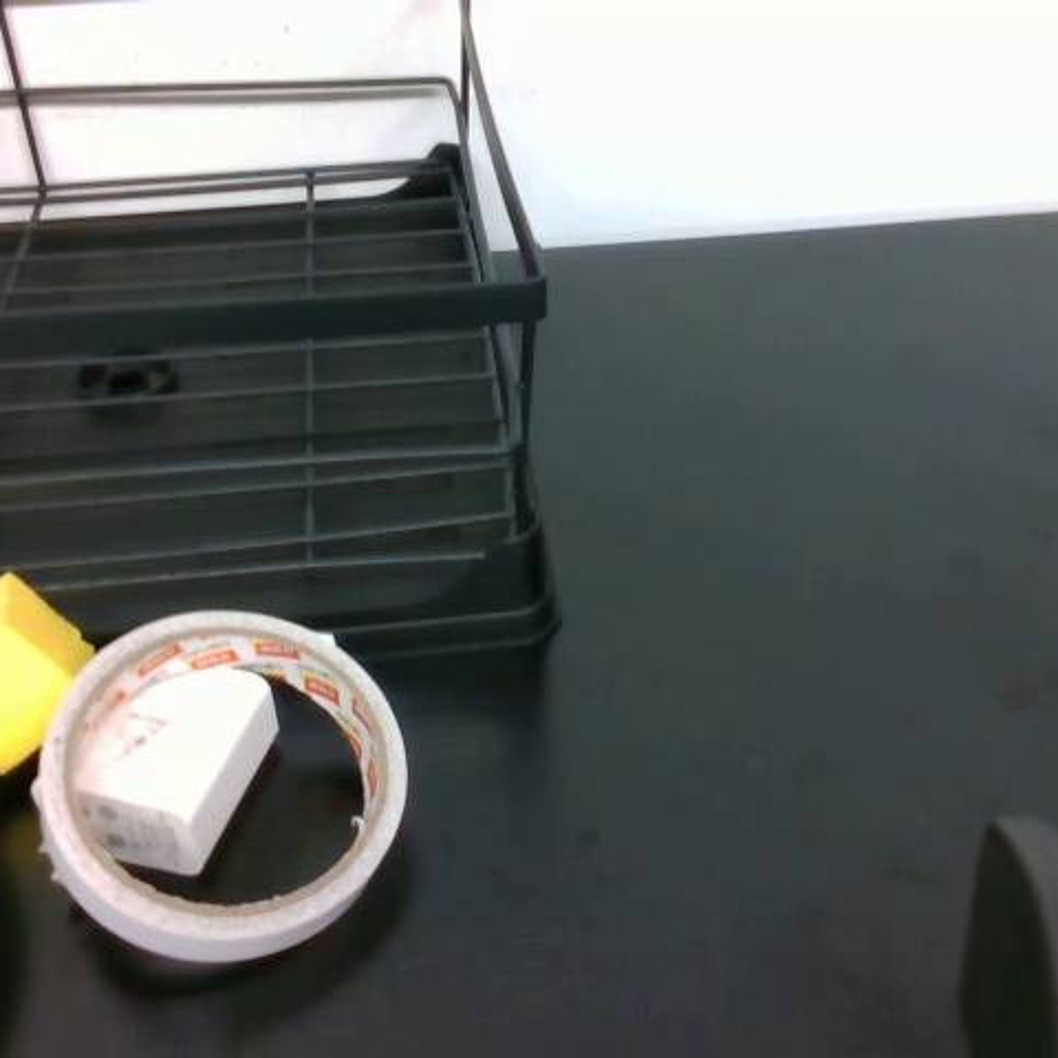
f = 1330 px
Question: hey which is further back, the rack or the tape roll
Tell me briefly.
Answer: It's the rack.

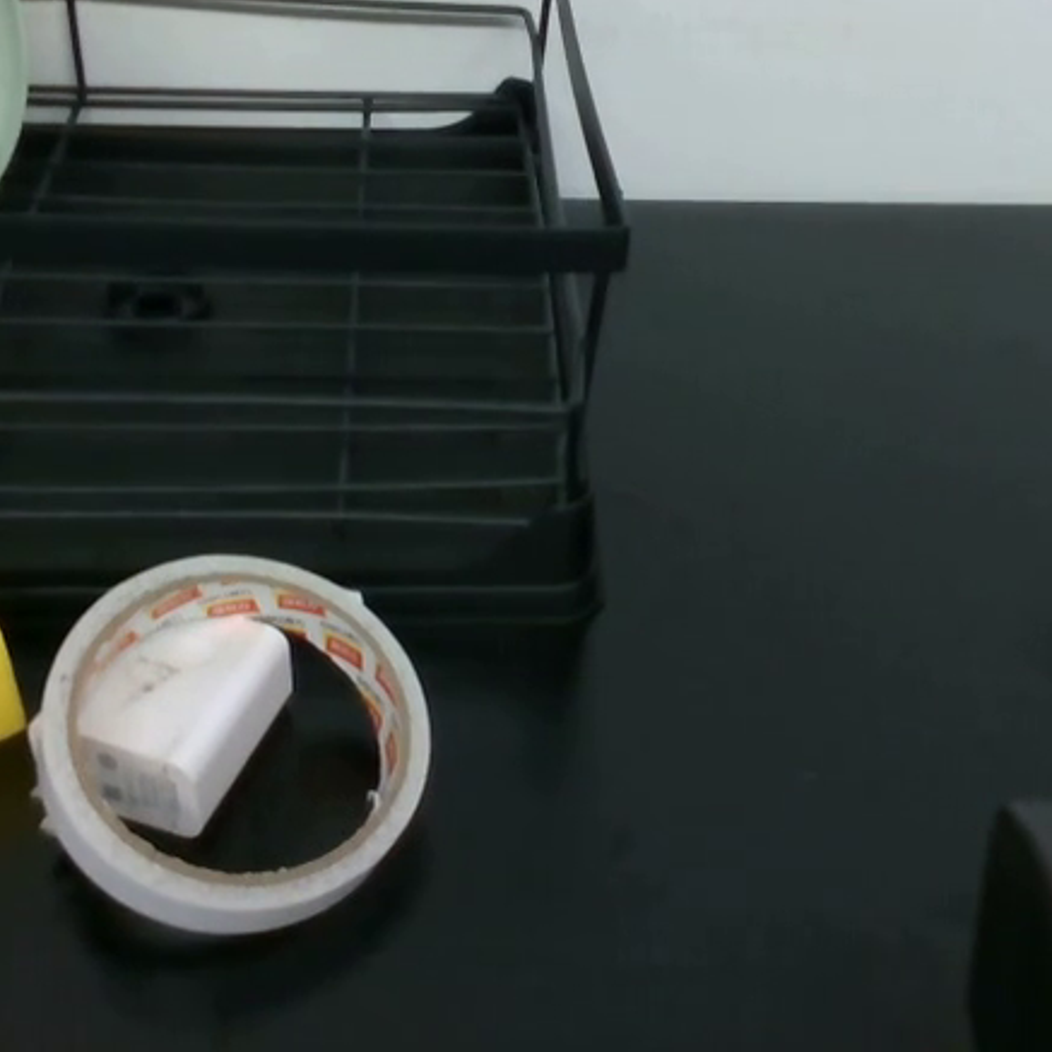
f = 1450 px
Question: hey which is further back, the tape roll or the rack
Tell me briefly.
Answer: It's the rack.

